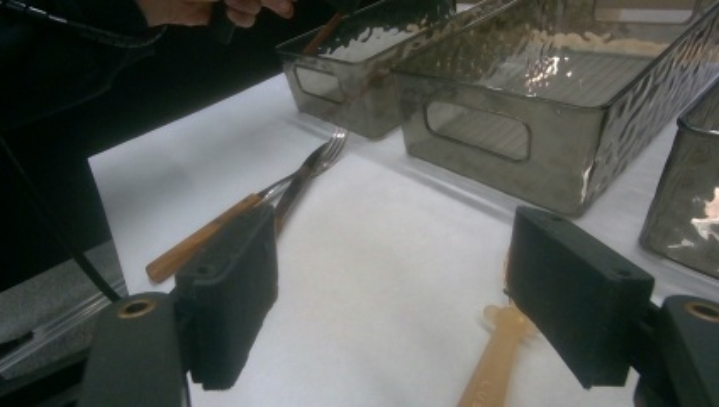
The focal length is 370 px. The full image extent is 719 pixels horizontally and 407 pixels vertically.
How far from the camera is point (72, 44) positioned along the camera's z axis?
29.1cm

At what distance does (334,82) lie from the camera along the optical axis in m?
0.346

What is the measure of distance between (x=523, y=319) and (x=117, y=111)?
1.212m

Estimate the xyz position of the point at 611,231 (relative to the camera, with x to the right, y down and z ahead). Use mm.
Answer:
(149, 16, 216)

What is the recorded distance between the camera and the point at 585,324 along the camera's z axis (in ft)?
0.238

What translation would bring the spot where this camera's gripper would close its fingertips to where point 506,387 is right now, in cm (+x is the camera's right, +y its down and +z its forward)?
(5.4, 7.2, 4.4)

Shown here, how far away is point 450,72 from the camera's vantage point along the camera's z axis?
32.6 centimetres

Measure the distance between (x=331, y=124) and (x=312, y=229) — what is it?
16.4cm

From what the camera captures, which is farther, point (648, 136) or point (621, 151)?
point (648, 136)

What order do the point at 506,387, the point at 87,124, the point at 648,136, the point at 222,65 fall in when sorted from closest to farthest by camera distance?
the point at 506,387, the point at 648,136, the point at 222,65, the point at 87,124

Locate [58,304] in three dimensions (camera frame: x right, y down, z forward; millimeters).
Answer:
(-1018, 342, 1238)

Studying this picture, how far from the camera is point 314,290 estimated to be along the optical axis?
22.9 cm

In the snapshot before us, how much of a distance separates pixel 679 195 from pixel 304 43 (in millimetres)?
375

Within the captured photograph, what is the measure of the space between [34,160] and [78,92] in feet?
3.602

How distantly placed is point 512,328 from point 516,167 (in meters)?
0.105

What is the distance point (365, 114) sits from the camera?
1.118 feet

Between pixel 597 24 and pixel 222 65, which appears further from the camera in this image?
pixel 222 65

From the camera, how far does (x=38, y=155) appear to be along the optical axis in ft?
3.637

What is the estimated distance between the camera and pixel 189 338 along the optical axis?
66mm

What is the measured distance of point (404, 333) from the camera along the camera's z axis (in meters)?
0.195

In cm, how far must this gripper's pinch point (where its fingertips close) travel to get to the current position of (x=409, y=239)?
13.6

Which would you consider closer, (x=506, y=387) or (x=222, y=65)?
(x=506, y=387)

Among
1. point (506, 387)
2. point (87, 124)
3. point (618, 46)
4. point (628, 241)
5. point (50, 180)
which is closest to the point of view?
point (506, 387)

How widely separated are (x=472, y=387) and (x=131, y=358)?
0.484ft

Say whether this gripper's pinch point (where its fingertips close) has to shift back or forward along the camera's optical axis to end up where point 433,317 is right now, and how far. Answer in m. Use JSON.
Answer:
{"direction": "forward", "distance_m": 0.086}

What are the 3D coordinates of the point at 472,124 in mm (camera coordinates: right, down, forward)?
(103, -72, 334)

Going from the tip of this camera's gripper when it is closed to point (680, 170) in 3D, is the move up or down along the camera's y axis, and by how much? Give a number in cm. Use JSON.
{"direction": "up", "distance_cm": 2.1}
